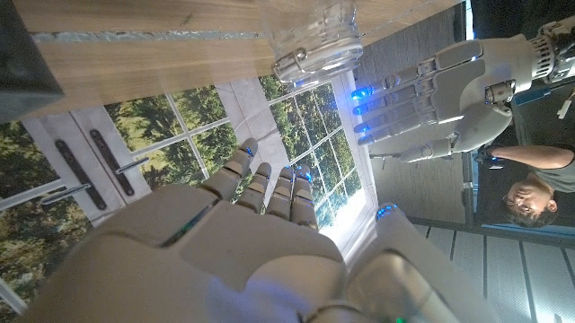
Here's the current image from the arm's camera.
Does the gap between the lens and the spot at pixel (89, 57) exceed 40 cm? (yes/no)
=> No
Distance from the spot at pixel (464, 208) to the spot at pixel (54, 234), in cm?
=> 233.2 cm or so.
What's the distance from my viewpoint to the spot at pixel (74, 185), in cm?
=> Roughly 34.8 cm from the viewpoint.
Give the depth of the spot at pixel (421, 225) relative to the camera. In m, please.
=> It's about 1.973 m away.
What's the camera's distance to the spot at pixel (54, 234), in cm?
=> 33.3 cm.
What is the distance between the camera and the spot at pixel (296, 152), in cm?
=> 72.4 cm or so.
